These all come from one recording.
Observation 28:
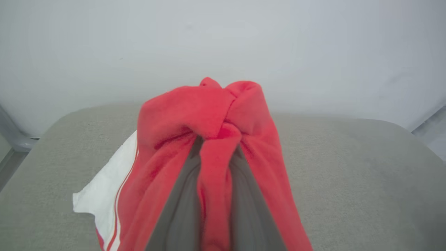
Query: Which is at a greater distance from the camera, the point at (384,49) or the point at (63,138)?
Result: the point at (384,49)
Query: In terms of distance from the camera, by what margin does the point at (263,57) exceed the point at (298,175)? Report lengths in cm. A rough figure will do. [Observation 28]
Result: 18 cm
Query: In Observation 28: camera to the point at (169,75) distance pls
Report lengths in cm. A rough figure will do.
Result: 52 cm
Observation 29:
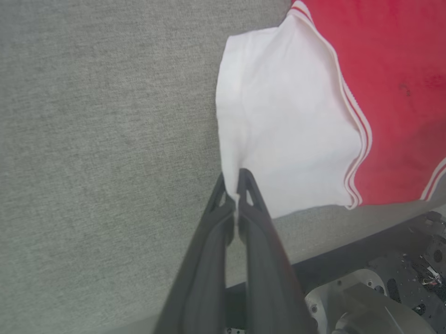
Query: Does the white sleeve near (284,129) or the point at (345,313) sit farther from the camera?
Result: the point at (345,313)
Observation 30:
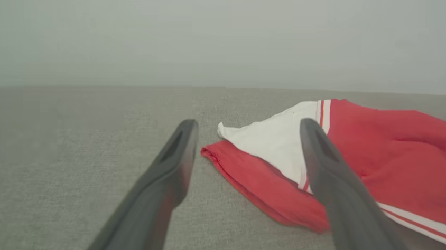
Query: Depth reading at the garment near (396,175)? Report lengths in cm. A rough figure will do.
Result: 22 cm
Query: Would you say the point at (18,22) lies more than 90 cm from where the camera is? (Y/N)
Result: N
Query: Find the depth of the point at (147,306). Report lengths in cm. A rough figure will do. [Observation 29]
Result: 17 cm
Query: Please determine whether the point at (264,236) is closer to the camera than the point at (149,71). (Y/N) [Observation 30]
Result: Y
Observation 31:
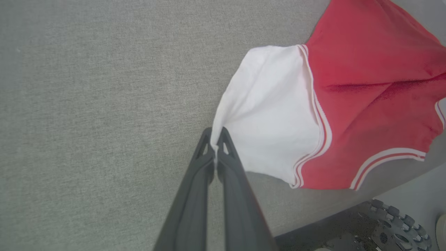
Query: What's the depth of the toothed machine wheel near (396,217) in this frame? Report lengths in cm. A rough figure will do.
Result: 42 cm
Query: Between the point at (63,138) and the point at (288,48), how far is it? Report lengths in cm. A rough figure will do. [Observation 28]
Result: 60 cm
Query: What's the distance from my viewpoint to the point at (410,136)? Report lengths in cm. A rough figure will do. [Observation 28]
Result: 57 cm
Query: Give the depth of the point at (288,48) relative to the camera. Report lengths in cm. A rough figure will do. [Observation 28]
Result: 51 cm
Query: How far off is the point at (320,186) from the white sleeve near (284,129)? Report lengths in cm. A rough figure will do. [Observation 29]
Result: 5 cm
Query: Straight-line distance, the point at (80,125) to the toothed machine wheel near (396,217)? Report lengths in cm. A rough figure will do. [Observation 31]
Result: 70 cm
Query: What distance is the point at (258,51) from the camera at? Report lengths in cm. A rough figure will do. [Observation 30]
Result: 58 cm
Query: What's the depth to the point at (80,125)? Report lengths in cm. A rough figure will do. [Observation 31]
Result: 16 cm
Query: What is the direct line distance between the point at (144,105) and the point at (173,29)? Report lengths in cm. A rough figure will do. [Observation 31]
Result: 10 cm
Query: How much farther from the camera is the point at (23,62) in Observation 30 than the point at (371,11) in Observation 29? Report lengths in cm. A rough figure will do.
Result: 39 cm
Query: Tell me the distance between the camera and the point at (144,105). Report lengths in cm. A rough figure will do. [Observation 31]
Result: 17 cm
